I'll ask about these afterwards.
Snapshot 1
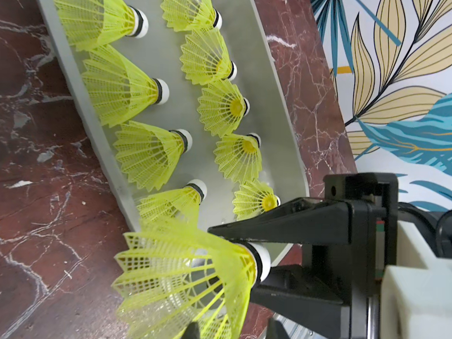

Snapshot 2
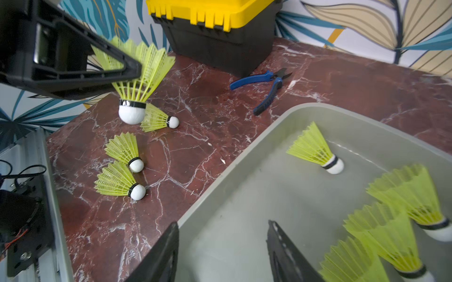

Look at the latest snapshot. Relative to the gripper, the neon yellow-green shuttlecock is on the right.
